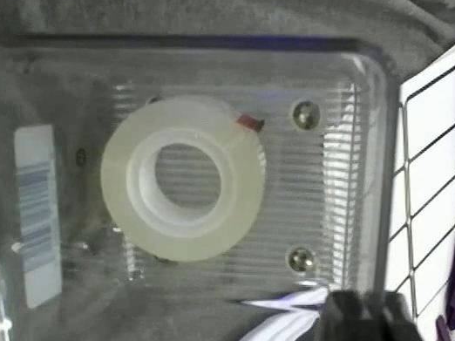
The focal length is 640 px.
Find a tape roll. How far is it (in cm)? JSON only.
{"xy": [241, 203], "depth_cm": 23.7}
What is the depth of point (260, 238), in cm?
25.1
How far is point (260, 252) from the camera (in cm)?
25.4
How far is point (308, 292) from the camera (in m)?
0.256
